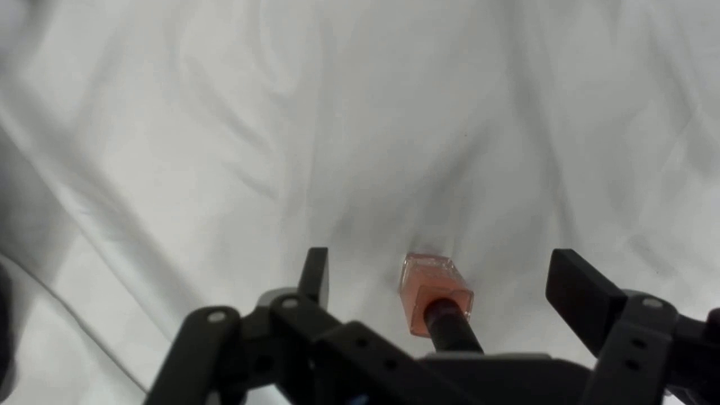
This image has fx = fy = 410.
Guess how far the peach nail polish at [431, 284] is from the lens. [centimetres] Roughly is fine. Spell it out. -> Twenty centimetres.
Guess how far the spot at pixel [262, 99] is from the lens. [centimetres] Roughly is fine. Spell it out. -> Twenty-one centimetres.
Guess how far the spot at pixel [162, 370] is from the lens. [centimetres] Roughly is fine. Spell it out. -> Nine centimetres.
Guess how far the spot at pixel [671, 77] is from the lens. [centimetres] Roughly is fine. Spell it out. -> Twenty-one centimetres.
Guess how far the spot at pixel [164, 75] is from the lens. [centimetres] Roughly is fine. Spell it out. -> Twenty-one centimetres.
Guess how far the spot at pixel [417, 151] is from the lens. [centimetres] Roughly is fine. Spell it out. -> Twenty-two centimetres.
